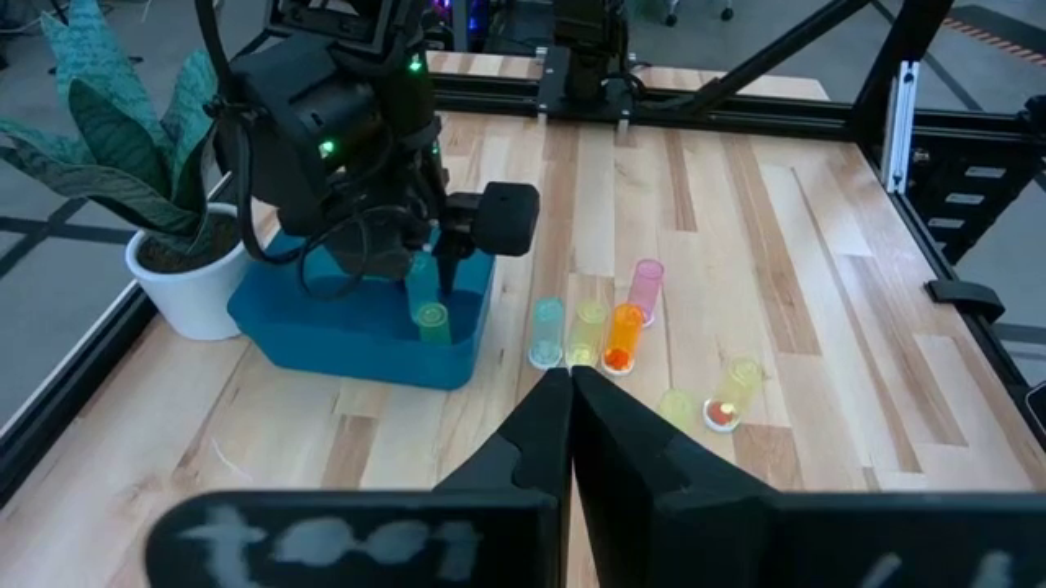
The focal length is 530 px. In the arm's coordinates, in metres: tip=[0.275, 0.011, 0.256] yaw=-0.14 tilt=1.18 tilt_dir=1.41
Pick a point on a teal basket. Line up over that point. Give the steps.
Teal basket: at (353, 342)
Spot straight below the gripper: below the picture
Gap right in the picture ≈ -0.126 m
Gap up in the picture ≈ 0.188 m
Picture right, in the arm's axes = (cos(yaw), sin(yaw)) = (cos(-0.14), sin(-0.14)) = (0.990, -0.140)
Picture up, in the arm's axes = (-sin(yaw), cos(yaw)) = (0.140, 0.990)
Move = gap right × picture right + gap up × picture up = -0.126 × (0.990, -0.140) + 0.188 × (0.140, 0.990) = (-0.098, 0.204) m
New position = tip + move = (0.275, 0.011) + (-0.098, 0.204) = (0.177, 0.215) m
Distance to move = √((-0.098)² + 0.204²) = 0.226 m
Lined up before moving (within 0.02 m)? 0.226 ≥ 0.02, so no
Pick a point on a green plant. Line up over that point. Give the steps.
Green plant: at (180, 280)
Spot straight below the gripper: below the picture
Gap right in the picture ≈ -0.263 m
Gap up in the picture ≈ 0.232 m
Picture right, in the arm's axes = (cos(yaw), sin(yaw)) = (cos(-0.14), sin(-0.14)) = (0.990, -0.140)
Picture up, in the arm's axes = (-sin(yaw), cos(yaw)) = (0.140, 0.990)
Move = gap right × picture right + gap up × picture up = -0.263 × (0.990, -0.140) + 0.232 × (0.140, 0.990) = (-0.228, 0.267) m
New position = tip + move = (0.275, 0.011) + (-0.228, 0.267) = (0.047, 0.278) m
Distance to move = √((-0.228)² + 0.267²) = 0.351 m
Lined up before moving (within 0.02 m)? 0.351 ≥ 0.02, so no
